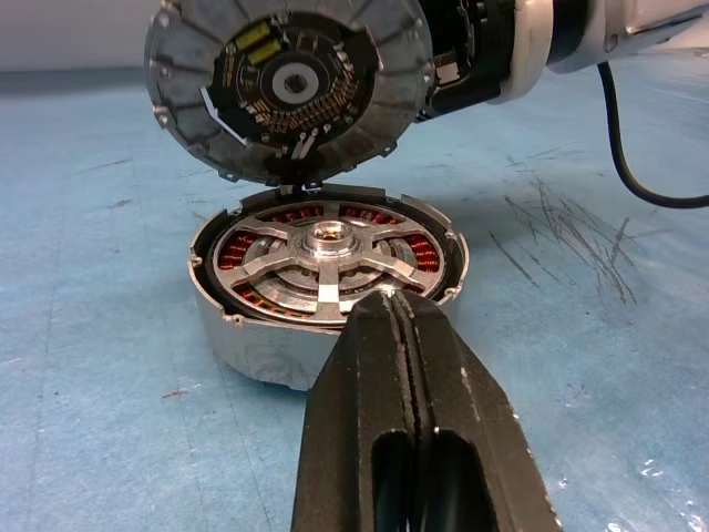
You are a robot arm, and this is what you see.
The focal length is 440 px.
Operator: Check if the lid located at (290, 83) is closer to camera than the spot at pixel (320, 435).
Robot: No
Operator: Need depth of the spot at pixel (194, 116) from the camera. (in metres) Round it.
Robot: Somewhere near 0.14 metres.
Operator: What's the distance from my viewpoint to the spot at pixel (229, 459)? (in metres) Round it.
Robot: Close to 0.11 metres.
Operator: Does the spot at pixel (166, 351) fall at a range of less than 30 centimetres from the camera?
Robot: Yes
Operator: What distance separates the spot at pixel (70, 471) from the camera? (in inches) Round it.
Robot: 4 inches or so.
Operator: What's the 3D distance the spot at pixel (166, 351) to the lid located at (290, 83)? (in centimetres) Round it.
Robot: Estimated: 10 centimetres.
